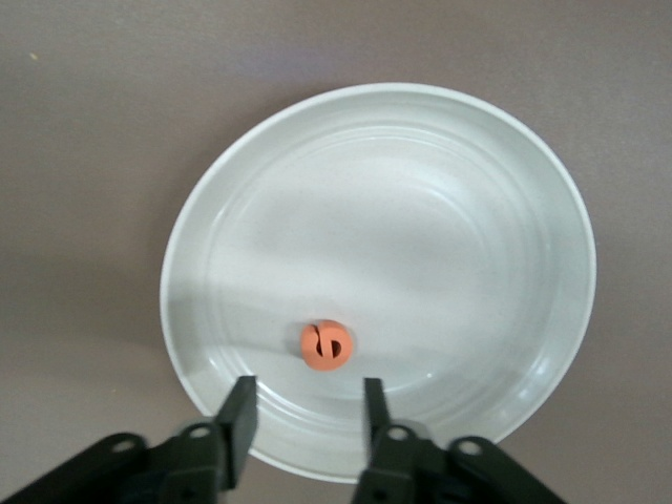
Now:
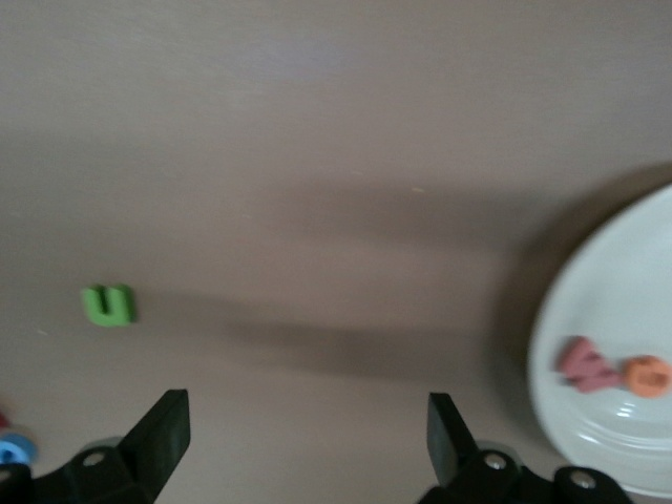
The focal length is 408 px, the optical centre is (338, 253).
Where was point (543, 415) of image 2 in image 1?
[183, 372]
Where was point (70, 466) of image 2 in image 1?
on the gripper
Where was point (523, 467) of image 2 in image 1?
on the gripper
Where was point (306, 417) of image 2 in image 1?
out of view
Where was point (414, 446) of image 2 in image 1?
[58, 401]
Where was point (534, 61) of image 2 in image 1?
out of view
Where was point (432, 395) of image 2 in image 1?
on the gripper
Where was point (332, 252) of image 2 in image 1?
out of view
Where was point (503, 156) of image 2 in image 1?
[151, 35]
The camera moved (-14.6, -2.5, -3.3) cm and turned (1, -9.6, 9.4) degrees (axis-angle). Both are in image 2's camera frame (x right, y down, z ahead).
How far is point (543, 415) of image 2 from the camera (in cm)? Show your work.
In image 1: (183, 372)
Lens distortion: small
Corrected for the turn = (183, 372) rotated by (-1, 9.6, -9.4) degrees = (277, 392)
Shift in x = 277 − 543 = -266 px
Pixels from centre = 277 − 338 = -61 px
Depth = (focal length × move right − pixels from centre × move ahead) / shift = (408 × (-14.6) − (-61) × (-3.3)) / (-266) = (-5956.8 − 201.3) / (-266) = -6158.1 / (-266) = 23.2 cm
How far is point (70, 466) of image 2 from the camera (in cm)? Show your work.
In image 1: it moves with the camera, so can't triangulate
Estimated depth ≈ 10.2 cm
